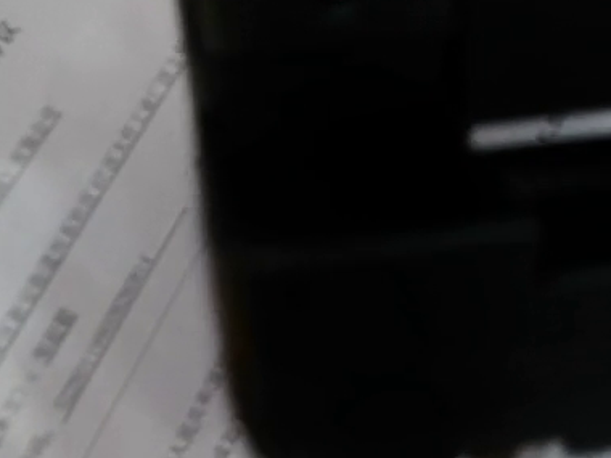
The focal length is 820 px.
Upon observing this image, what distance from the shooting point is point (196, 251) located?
0.595 ft

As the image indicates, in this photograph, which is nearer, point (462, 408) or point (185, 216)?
point (462, 408)

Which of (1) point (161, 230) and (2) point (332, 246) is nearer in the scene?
(2) point (332, 246)

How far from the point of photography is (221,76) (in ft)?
0.20

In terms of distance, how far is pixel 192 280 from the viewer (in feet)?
0.59

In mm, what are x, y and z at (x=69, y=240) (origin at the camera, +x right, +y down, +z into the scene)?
(-51, 2, 172)

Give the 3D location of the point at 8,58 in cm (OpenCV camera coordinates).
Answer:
(-6.7, -4.0, 17.9)

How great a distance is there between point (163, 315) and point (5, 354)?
1.37 inches

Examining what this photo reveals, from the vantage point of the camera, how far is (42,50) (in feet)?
0.60

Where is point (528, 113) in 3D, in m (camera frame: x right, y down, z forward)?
(0.018, -0.009, 0.066)

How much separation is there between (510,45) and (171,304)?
12.7cm

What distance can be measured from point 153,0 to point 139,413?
0.10 m

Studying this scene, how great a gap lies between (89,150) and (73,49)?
26 mm

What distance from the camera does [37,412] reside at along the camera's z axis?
160mm

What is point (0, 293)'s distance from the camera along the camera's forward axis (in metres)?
0.16

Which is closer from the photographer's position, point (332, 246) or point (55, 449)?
point (332, 246)

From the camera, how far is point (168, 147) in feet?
0.61

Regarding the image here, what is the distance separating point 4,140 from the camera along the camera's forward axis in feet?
0.57

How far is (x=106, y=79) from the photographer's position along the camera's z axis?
185mm
